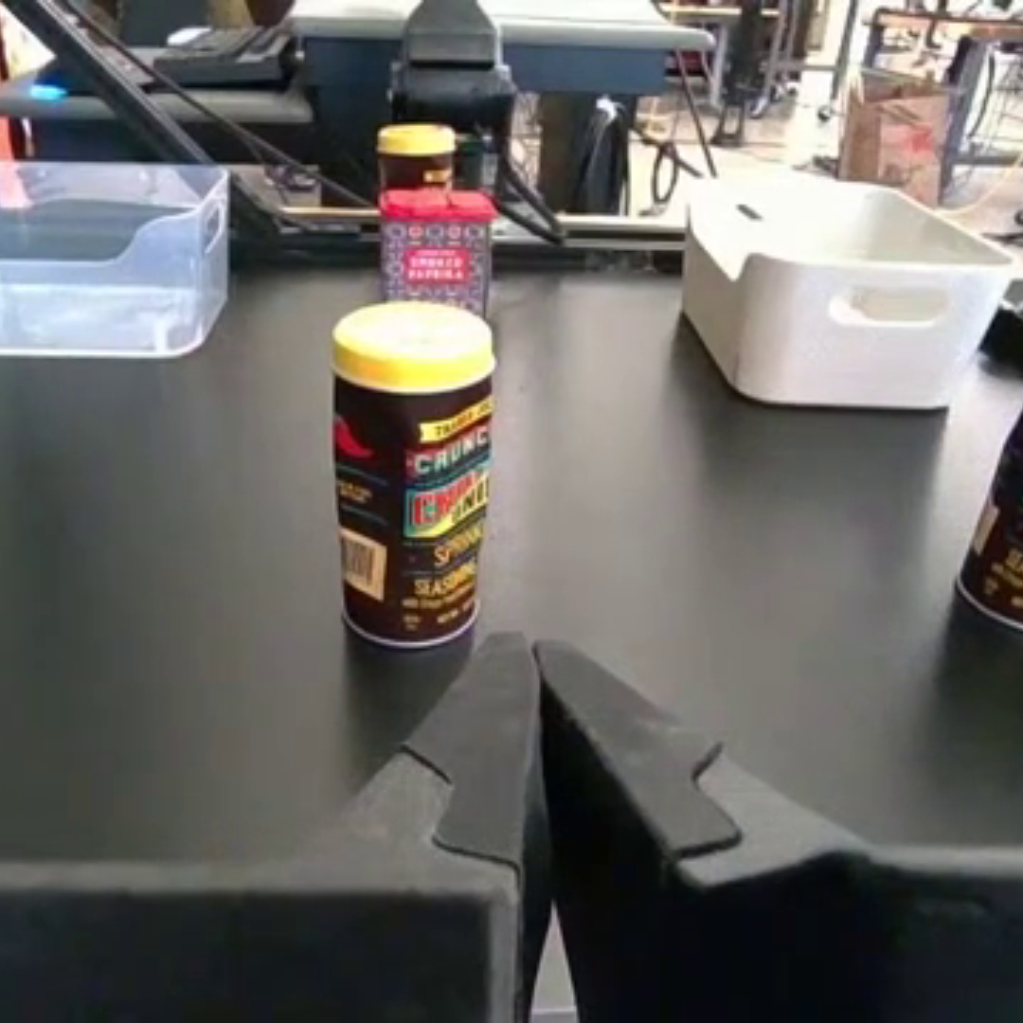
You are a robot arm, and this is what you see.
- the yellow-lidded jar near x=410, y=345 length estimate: 0.12 m.
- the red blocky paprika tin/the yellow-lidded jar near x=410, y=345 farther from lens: The red blocky paprika tin.
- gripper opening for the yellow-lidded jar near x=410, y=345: 0.05 m.
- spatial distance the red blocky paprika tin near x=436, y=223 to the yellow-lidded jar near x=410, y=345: 0.30 m.
